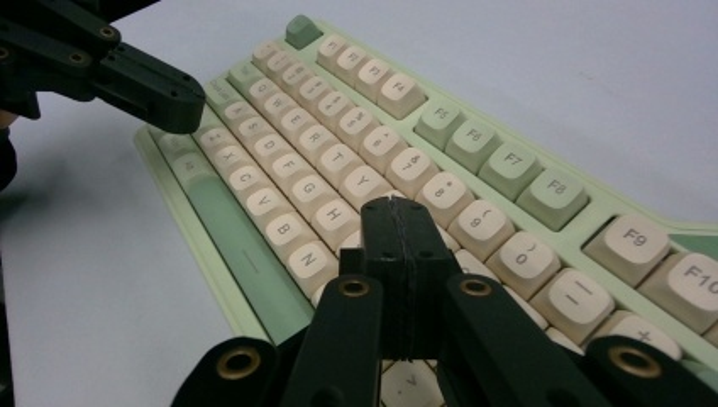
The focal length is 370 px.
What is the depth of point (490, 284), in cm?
7.0
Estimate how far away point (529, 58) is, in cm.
23.0
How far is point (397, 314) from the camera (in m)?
0.076
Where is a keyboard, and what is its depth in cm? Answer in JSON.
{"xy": [331, 131], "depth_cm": 18.3}
